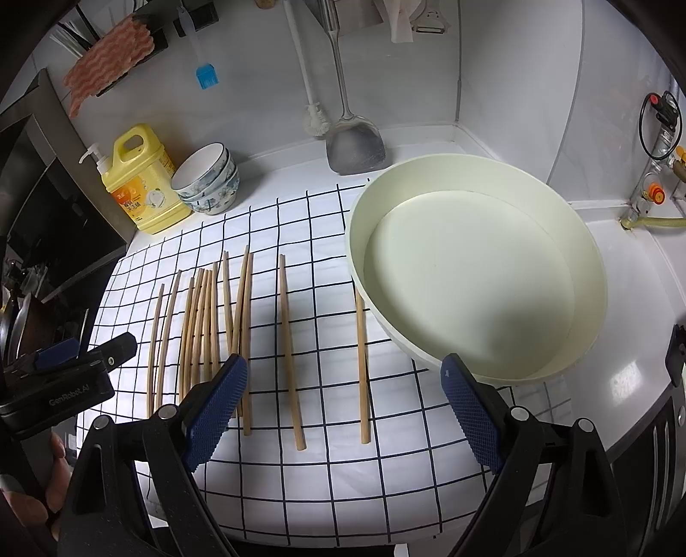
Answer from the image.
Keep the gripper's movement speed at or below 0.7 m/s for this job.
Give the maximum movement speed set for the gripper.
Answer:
0.7 m/s
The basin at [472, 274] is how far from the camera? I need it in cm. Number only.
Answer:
26.3
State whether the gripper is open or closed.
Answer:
It is open.
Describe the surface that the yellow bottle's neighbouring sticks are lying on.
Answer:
They are lying on a white covering with a grid of black lines.
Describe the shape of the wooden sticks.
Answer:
The wooden sticks are long, thin and straight.
